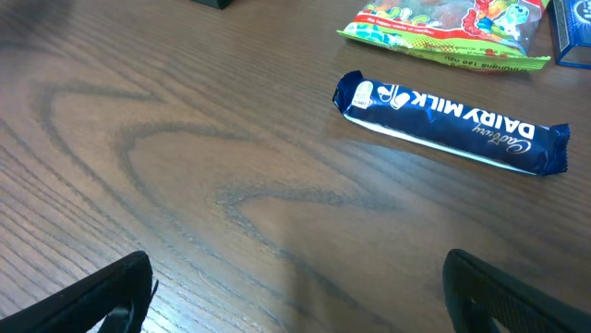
Input: Once the photo is flipped left to right, which side of the frame holds the blue wrapper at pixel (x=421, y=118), right or left?
Output: Left.
Input: In a copy of this image mirrored top-to-bottom, is the blue wrapper to the right or left of the blue Oreo pack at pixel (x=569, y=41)?
Output: Left.
Input: Would the centre of the photo get closer to the blue Oreo pack if the blue Oreo pack were nudged slightly leftward?
Output: Yes.
Input: Reading the photo as a north-up map, which of the blue Oreo pack or the blue wrapper would you reach first when walking in from its northern edge?
Output: The blue Oreo pack.
